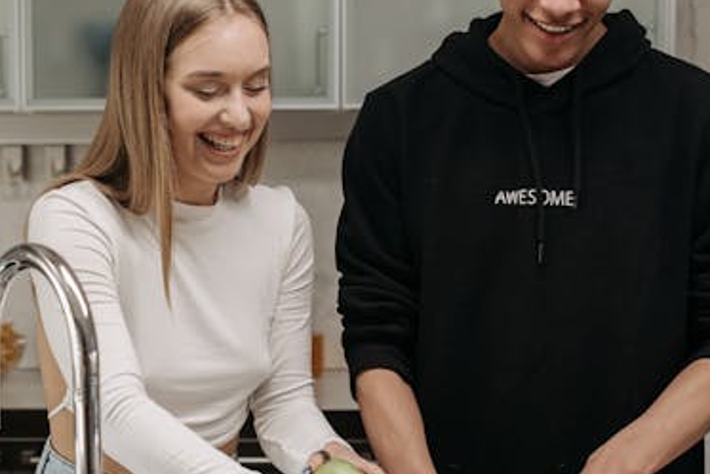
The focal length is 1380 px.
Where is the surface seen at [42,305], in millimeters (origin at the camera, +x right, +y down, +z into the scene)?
(-371, 81, 1623)

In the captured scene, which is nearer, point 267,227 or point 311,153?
point 267,227

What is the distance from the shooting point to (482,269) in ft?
6.14

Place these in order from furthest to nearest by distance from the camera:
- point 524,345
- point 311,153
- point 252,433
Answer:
point 311,153
point 252,433
point 524,345

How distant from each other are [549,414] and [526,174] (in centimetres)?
33

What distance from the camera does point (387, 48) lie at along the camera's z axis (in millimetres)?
3075

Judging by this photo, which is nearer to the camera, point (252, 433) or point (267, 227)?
point (267, 227)

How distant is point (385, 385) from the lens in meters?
1.82

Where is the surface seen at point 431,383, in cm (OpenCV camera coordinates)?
(10, 20, 191)

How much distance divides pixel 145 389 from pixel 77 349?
574 mm

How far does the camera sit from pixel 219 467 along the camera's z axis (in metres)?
1.47

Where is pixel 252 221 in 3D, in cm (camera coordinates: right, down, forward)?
(-14, -2, 181)

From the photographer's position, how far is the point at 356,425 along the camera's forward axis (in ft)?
9.40

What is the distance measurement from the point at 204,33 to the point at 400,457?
59cm

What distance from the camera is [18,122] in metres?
3.07

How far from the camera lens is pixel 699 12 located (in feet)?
10.8

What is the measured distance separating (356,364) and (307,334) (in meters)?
0.08

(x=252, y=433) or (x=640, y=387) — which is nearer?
(x=640, y=387)

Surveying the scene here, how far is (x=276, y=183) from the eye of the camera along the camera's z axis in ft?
11.1

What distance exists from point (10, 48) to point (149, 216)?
58.2 inches

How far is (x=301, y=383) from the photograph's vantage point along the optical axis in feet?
5.98

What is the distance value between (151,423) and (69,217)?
0.28 meters

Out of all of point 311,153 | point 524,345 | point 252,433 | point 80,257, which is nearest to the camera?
point 80,257
